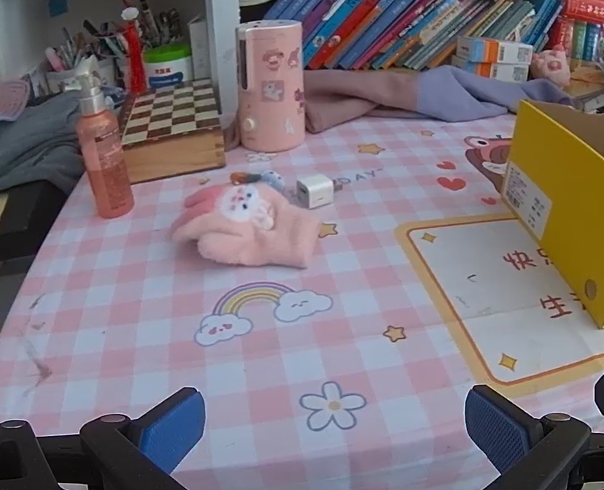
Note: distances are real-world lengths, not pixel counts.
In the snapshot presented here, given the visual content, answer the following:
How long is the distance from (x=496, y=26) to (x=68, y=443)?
91.4 cm

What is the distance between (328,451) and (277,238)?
19.2 centimetres

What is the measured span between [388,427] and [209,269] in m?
0.204

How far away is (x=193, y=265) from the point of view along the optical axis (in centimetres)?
38.9

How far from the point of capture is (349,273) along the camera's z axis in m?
0.372

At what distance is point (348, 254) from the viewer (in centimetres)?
39.4

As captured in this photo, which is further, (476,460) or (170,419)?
(476,460)

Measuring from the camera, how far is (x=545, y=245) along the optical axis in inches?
15.21

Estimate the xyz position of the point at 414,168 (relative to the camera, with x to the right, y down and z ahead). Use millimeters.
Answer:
(133, -92, 533)

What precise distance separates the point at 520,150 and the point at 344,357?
285mm

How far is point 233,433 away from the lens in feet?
0.831

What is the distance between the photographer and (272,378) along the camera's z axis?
11.29 inches

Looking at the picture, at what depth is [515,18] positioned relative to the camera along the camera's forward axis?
0.744 meters

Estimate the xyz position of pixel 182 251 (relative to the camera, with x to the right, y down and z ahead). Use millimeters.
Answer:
(-108, 5, 405)

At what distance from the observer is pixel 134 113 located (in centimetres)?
60.9

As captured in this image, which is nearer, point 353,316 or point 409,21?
point 353,316

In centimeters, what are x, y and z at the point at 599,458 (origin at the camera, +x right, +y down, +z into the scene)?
(6.2, 4.4, 7.4)

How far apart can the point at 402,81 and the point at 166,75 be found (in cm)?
39.3

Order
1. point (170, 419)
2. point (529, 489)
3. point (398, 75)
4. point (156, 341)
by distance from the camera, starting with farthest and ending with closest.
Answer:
point (398, 75), point (156, 341), point (170, 419), point (529, 489)

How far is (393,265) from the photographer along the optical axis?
379mm

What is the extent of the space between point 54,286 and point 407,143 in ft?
1.516

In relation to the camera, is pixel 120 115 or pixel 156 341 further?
pixel 120 115

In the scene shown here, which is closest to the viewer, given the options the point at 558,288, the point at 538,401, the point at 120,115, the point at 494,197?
the point at 538,401
